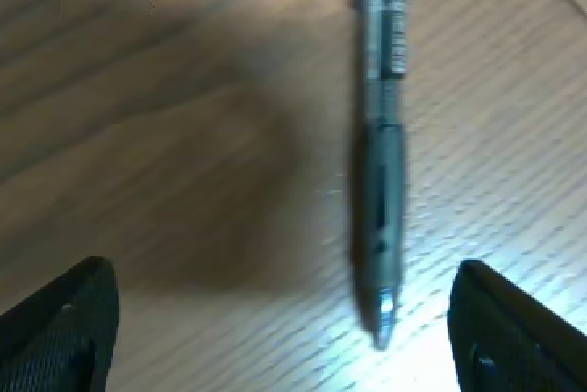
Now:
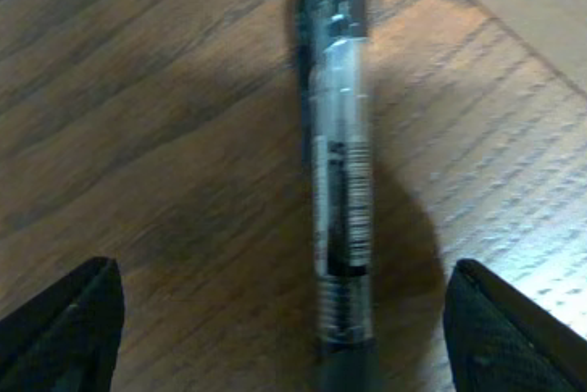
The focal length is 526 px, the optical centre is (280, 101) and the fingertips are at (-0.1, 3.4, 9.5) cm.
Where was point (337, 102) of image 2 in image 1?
out of view
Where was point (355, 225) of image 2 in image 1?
[396, 43]
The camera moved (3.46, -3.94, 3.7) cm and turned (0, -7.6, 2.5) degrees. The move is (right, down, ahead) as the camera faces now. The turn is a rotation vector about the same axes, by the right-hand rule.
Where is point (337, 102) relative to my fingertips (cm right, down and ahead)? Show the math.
Match in image 1: out of view, so can't triangulate
Depth ≈ 10.0 cm
Right of the camera = (x − centre x) × depth / focal length = (337 − 280) × 10.0 / 526 = 1.1 cm
Down from the camera = (y − centre y) × depth / focal length = (102 − 101) × 10.0 / 526 = 0.0 cm
From the fingertips = (right, down, depth) − fingertips = (1.1, 0.0, 10.0) − (-0.1, 3.4, 9.5) = (1.2, -3.4, 0.5) cm
Between the fingers? no
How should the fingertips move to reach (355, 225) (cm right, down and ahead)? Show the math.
Match in image 1: (396, 43)
Lens distortion: small
Without the rotation = (396, 43) rotated by (0, 7.6, -2.5) degrees = (469, 34)
Shift in y = 34 − 225 = -191 px
Pixels from centre = 34 − 101 = -67 px
Depth = (focal length × move down − pixels from centre × move ahead) / shift = (526 × (-3.94) − (-67) × 3.7) / (-191) = (-2072.44 − (-247.9)) / (-191) = -1824.54 / (-191) = 9.6 cm
Right of the camera = (x − centre x) × depth / focal length = (355 − 280) × 9.6 / 526 = 1.4 cm
Down from the camera = (y − centre y) × depth / focal length = (225 − 101) × 9.6 / 526 = 2.3 cm
From the fingertips = (right, down, depth) − fingertips = (1.4, 2.3, 9.6) − (-0.1, 3.4, 9.5) = (1.5, -1.1, 0.1) cm
Between the fingers? maybe
